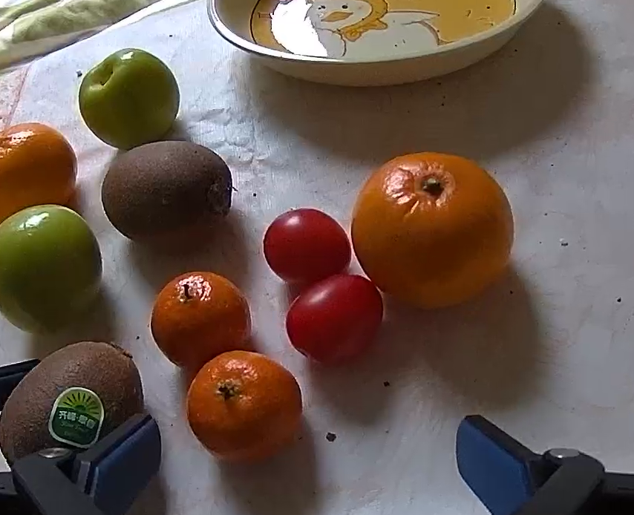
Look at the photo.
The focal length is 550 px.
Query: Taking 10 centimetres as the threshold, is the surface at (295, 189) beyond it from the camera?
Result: yes
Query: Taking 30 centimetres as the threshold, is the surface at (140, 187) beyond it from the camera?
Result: no
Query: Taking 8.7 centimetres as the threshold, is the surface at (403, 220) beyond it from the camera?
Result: yes
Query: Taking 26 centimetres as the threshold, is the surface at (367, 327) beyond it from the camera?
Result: no
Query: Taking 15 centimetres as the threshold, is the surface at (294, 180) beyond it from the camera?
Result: yes
